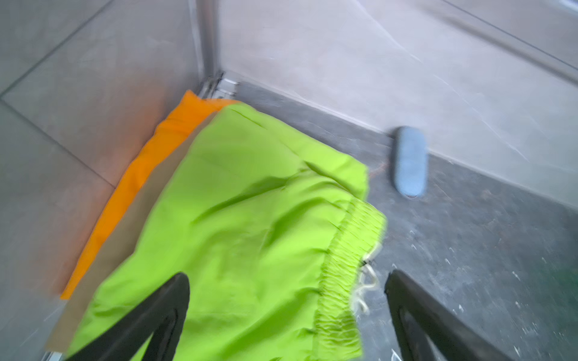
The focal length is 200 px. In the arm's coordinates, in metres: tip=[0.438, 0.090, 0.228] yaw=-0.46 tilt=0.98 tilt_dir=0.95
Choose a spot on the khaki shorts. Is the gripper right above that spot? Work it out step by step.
Khaki shorts: pixel (125, 237)
Going straight down, the gripper lands at: (260, 289)
Gap right in the image ~ -0.133 m
Gap up in the image ~ 0.043 m
Image right, in the arm's axes = (cos(yaw), sin(yaw)) = (cos(-0.46), sin(-0.46)) = (0.896, -0.444)
Image up, in the arm's axes = (-sin(yaw), cos(yaw)) = (0.444, 0.896)
Move = gap right * image right + gap up * image up = -0.133 * (0.896, -0.444) + 0.043 * (0.444, 0.896) = (-0.100, 0.098) m
New position = tip + move = (0.438, 0.090) + (-0.100, 0.098) = (0.338, 0.188) m
Distance to move = sqrt((-0.100)**2 + 0.098**2) = 0.140 m
Lined up (within 0.02 m)? 0.140 >= 0.02, so no
